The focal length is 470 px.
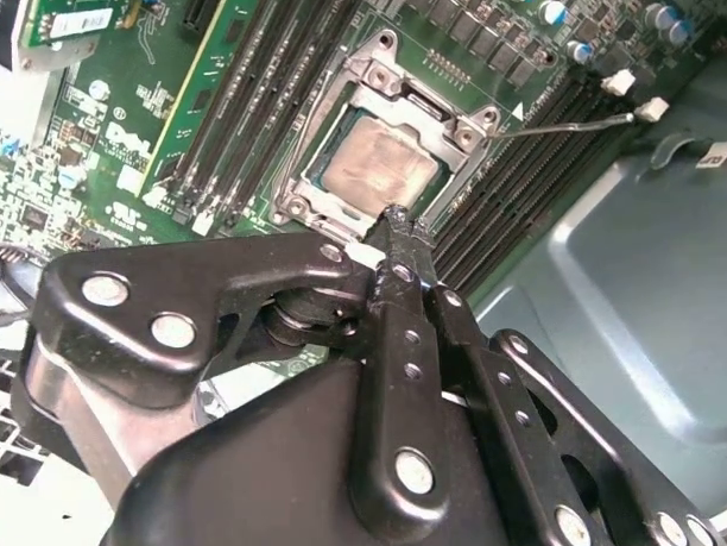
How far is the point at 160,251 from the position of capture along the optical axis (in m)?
0.08

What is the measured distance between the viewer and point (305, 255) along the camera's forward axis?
0.11m

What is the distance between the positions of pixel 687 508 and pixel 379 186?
0.16 meters

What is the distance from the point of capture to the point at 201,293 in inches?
3.12

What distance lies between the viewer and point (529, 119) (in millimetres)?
208

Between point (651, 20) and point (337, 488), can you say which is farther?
point (651, 20)

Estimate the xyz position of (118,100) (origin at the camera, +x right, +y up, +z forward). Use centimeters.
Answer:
(-10.6, 7.5, 20.2)

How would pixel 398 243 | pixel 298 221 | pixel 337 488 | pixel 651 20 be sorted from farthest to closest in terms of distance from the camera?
pixel 298 221
pixel 651 20
pixel 398 243
pixel 337 488

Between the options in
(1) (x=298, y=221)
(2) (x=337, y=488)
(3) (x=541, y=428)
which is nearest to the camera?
(2) (x=337, y=488)

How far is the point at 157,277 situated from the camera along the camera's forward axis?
0.08 metres

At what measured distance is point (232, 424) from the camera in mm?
65

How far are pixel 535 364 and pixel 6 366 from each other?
287mm

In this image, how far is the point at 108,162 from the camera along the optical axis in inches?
8.55

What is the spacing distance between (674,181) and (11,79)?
0.27 metres

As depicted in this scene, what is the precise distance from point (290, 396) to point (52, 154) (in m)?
0.21

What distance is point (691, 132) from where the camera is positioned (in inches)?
7.43

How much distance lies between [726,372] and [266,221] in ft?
0.63

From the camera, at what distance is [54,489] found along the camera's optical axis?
9.17 inches

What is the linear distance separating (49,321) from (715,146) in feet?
0.71

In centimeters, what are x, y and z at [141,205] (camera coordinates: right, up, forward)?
(-10.8, 3.3, 22.9)

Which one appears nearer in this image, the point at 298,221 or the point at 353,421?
the point at 353,421

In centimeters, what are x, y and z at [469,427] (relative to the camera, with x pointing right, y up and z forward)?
(1.9, -2.8, 8.6)

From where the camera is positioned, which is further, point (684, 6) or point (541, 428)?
point (684, 6)
